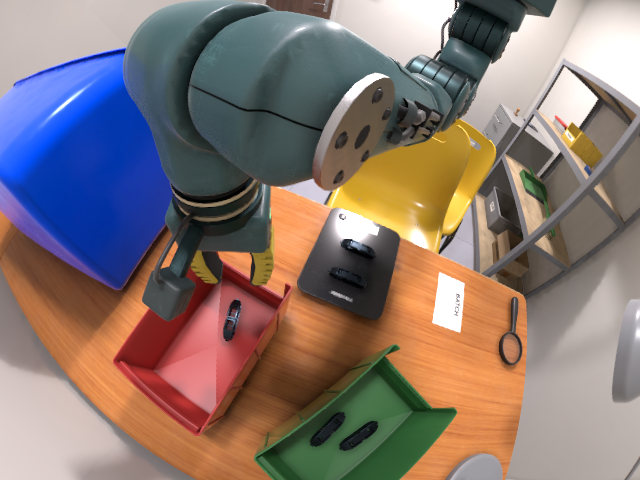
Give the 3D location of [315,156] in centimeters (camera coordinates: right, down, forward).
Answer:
(-0.1, -2.2, 6.5)

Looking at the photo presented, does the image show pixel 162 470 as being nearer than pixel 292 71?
No

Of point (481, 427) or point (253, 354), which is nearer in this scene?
point (253, 354)

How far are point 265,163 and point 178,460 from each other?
1.543 ft

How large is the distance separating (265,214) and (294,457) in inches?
14.95

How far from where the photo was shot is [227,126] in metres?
0.07

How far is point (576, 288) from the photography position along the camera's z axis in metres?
0.89

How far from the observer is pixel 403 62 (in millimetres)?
2064

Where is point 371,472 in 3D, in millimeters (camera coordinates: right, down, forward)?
(75, 340, 254)

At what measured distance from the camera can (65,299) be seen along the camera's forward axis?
33.8 cm

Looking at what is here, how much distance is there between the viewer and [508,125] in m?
1.42

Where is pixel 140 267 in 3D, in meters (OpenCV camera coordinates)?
(-0.364, 0.056, 0.423)

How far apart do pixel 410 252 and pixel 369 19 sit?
8.422ft

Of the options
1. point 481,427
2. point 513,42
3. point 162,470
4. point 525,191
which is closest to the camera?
point 162,470

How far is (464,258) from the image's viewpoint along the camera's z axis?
5.108 ft

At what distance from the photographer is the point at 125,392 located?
0.954 ft

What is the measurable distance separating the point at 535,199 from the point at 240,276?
180.1 centimetres

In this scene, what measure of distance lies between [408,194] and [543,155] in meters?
1.60

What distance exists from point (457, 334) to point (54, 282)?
917mm

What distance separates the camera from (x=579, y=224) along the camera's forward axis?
98.0 centimetres

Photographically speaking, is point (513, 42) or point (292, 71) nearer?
point (292, 71)

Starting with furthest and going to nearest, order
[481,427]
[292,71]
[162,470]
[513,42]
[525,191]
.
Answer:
1. [513,42]
2. [525,191]
3. [481,427]
4. [162,470]
5. [292,71]

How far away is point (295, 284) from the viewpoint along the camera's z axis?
1.536 feet
